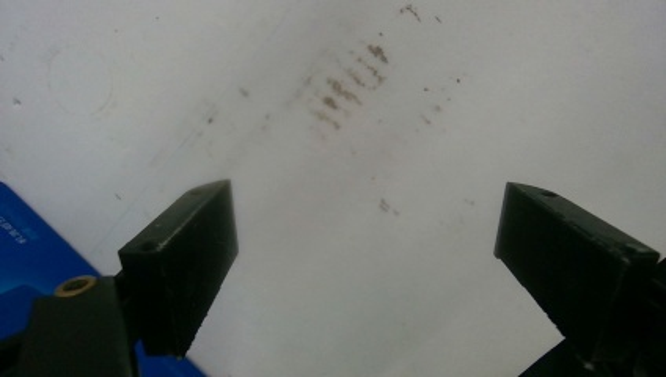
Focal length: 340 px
### At what distance from the camera does the smudges near column 351, row 84 appear, in mm? Tell me briefly.
That's 229 millimeters.

### Distance of point column 296, row 248 from the lens, in mm? Tell me briefly.
Somewhere near 249 millimeters.

### From this vantage point, how far off is point column 533, row 131, in mm? Tell me briefly.
224 millimeters.

### Camera-to-point column 131, row 281 range, in mm? Tell me briefly.
About 67 millimeters.

### At what distance from the camera does point column 420, row 357 appear, in mm? Tell me briefly.
It's roughly 254 millimeters from the lens.

